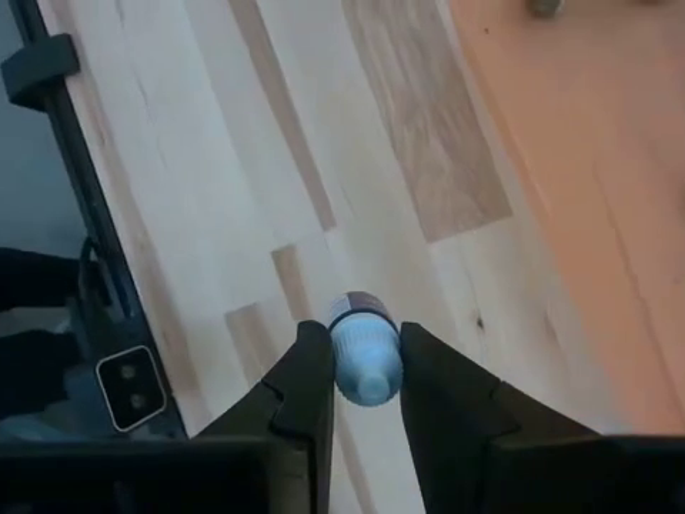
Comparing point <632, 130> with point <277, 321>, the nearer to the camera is point <632, 130>.
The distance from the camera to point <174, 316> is 293 millimetres.
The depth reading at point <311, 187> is 266 millimetres.
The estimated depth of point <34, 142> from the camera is 1321 millimetres.
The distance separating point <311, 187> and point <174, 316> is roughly 123 millimetres.
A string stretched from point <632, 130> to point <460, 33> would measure 97 millimetres.
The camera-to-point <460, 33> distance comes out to 242 millimetres.
